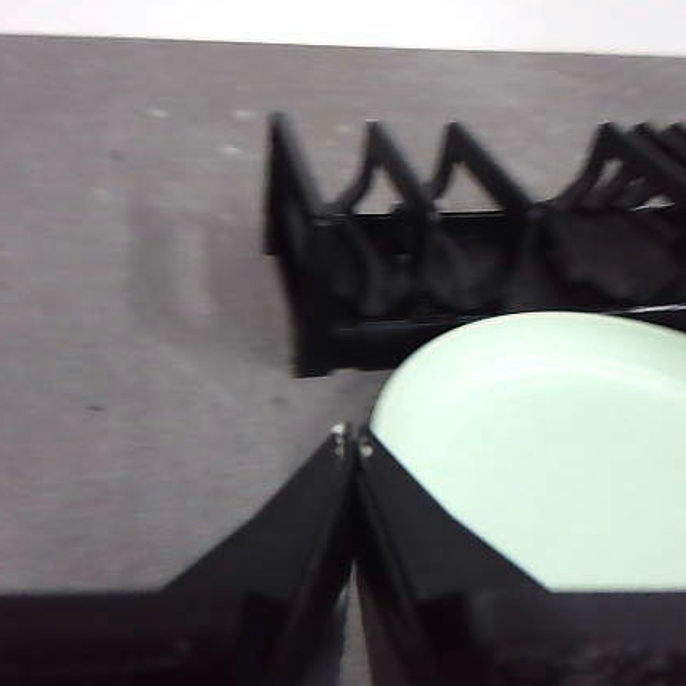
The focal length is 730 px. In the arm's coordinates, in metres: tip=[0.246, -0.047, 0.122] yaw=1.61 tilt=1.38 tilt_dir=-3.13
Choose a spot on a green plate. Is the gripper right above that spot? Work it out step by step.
Green plate: at (624, 454)
Spot straight below the gripper: below the picture
Offset right in the picture ~ 0.127 m
Offset up in the picture ~ 0.126 m
Picture right, in the arm's axes = (cos(yaw), sin(yaw)) = (cos(1.61), sin(1.61)) = (-0.039, 0.999)
Picture up, in the arm's axes = (-sin(yaw), cos(yaw)) = (-0.999, -0.039)
Move = offset right * picture right + offset up * picture up = 0.127 * (-0.039, 0.999) + 0.126 * (-0.999, -0.039) = (-0.131, 0.122) m
Goal = tip + move = (0.246, -0.047) + (-0.131, 0.122) = (0.115, 0.075) m
Length of the move = sqrt((-0.131)**2 + 0.122**2) = 0.179 m
Lined up (within 0.02 m)? 0.179 >= 0.02, so no
